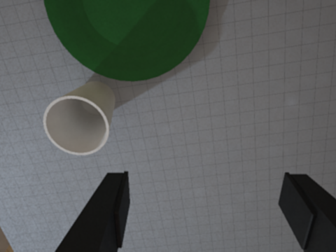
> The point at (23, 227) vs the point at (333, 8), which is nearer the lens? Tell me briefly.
Going with the point at (333, 8).
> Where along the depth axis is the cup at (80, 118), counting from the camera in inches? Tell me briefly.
Roughly 14.9 inches.
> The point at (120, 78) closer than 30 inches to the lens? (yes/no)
Yes
